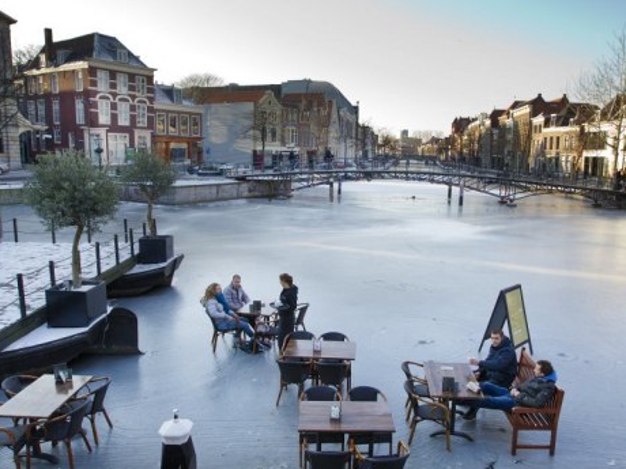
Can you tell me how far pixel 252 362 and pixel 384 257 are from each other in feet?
33.2

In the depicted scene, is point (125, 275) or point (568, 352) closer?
point (568, 352)

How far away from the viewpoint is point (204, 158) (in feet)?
216

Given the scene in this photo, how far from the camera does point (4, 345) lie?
8396 millimetres

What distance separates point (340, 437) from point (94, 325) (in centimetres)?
540

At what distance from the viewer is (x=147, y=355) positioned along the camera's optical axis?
31.1 feet

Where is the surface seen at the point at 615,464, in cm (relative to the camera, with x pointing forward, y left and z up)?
(604, -354, -269)

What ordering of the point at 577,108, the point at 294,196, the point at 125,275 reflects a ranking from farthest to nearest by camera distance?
the point at 577,108 → the point at 294,196 → the point at 125,275

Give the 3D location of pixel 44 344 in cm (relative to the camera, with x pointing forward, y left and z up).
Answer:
(853, 414, -170)

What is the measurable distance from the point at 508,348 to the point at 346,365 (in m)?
2.26

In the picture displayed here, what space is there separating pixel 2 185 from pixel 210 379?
27.2 m

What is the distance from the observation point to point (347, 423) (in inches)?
222

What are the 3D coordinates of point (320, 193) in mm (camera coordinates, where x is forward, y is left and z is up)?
(50367, -753, 3840)

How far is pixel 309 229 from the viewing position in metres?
26.0

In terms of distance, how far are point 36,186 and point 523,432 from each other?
9765mm

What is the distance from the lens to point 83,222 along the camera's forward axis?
1100 centimetres

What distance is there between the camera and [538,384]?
6.33 m

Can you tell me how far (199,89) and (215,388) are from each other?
256 ft

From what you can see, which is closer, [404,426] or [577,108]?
[404,426]

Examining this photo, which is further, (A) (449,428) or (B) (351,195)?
(B) (351,195)

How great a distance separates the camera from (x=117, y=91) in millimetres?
50435

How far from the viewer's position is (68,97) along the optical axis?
163ft

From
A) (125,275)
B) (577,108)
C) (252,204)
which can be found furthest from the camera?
(577,108)
